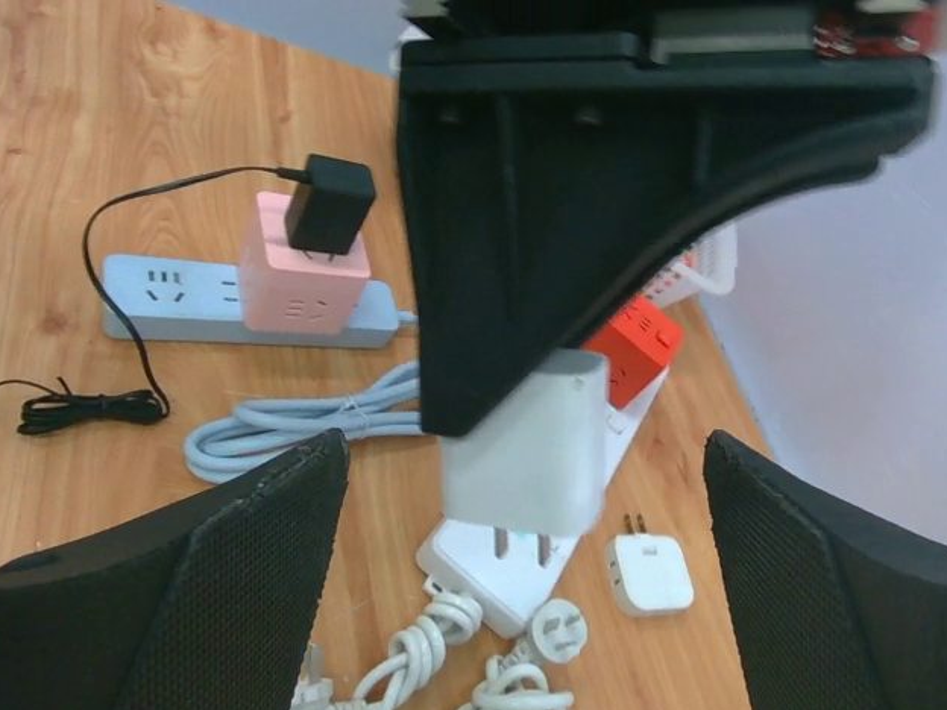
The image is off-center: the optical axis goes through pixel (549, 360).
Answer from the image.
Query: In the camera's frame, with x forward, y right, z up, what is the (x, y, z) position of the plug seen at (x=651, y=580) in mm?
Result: (463, 73, -156)
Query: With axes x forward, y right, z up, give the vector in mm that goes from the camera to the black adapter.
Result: (345, -116, 82)
